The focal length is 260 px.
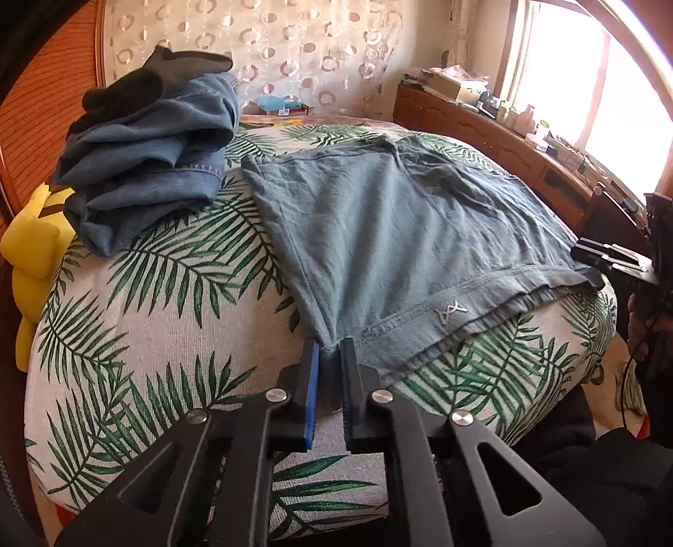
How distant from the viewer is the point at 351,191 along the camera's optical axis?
0.733 feet

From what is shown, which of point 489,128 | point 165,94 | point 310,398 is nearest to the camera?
point 310,398

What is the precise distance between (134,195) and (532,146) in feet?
5.310

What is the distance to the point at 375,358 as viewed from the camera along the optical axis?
129 millimetres

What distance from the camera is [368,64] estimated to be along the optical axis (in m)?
1.479

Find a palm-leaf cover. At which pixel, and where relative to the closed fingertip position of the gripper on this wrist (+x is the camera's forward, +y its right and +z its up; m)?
(168, 336), offset (-0.006, -0.090, 0.005)

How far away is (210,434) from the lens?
6.1 cm

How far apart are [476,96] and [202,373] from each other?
2098 mm

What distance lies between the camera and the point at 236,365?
0.399ft

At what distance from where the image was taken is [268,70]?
139.6 cm

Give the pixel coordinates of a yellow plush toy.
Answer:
[30,261]

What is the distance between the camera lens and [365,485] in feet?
0.290

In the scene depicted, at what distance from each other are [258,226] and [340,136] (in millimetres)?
254

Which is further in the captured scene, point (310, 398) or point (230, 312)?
point (230, 312)

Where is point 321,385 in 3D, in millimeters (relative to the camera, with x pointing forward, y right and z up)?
(118, -4, -48)

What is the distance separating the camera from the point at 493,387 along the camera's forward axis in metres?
0.124

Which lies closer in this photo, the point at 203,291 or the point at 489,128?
the point at 203,291

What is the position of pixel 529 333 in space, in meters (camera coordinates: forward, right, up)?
(0.153, 0.151, -0.037)

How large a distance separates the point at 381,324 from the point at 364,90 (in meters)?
2.195
